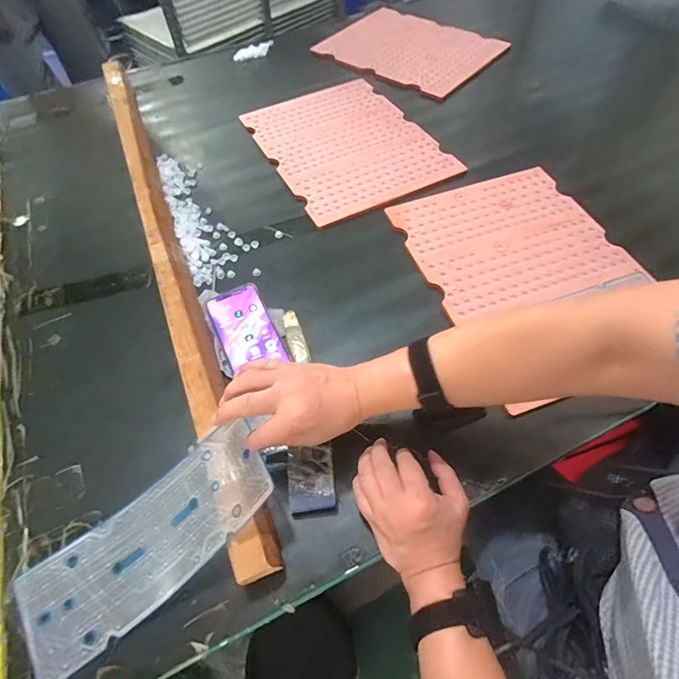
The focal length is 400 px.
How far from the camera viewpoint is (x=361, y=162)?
0.729 metres

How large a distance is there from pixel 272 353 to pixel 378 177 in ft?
1.273

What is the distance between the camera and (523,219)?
0.634 meters

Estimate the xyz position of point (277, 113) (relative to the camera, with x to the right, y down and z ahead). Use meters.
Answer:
(-0.126, -0.457, 0.819)

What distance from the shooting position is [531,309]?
32.0cm

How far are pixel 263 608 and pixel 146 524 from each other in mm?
147

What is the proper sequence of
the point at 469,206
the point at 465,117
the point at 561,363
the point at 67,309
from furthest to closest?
1. the point at 465,117
2. the point at 469,206
3. the point at 67,309
4. the point at 561,363

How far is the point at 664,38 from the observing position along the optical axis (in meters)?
0.916

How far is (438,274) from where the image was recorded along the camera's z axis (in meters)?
0.588

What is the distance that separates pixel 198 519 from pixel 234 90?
92.4 centimetres

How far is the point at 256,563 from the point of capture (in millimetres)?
372

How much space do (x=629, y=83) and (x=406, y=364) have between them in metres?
0.882

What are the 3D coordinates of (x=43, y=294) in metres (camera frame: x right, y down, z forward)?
(-0.432, -0.066, 0.591)

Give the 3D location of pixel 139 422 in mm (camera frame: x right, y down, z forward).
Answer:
(-245, 102, 497)

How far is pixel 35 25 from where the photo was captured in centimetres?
120.1

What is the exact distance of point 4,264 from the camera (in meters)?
0.635

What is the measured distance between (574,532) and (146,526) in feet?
1.411

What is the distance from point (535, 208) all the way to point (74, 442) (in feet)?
2.379

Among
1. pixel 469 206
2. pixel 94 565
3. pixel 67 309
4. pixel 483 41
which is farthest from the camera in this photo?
pixel 483 41

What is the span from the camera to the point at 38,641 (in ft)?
1.237

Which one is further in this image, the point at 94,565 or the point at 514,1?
the point at 514,1

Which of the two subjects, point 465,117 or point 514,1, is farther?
point 514,1

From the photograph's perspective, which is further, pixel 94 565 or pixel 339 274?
pixel 339 274
